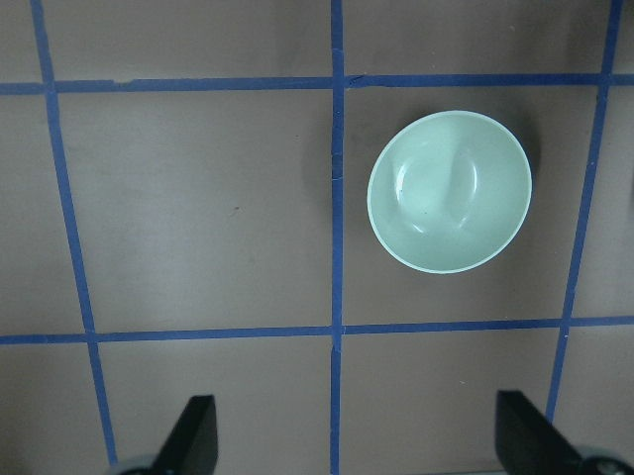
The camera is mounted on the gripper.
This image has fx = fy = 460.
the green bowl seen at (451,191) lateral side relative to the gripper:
right
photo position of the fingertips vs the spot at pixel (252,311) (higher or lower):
lower
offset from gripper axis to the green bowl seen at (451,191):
right: 10.9 cm, then up: 7.0 cm
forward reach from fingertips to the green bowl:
27.6 cm
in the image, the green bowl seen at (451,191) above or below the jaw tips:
above
